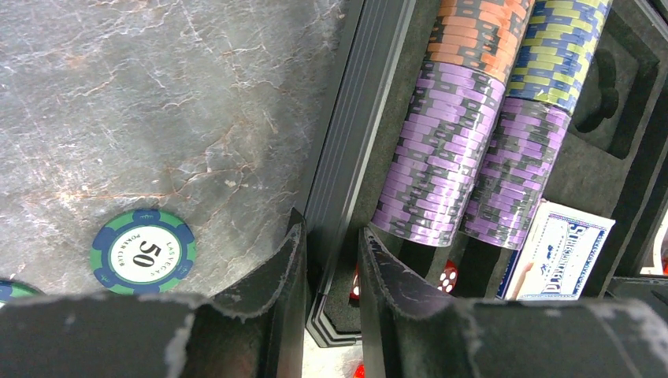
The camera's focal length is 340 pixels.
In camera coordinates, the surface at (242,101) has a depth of 0.15 m.
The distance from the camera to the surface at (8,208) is 0.12 m.
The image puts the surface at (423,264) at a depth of 0.17 m.
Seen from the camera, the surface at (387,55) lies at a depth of 0.13 m.
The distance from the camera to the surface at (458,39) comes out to 0.13 m.
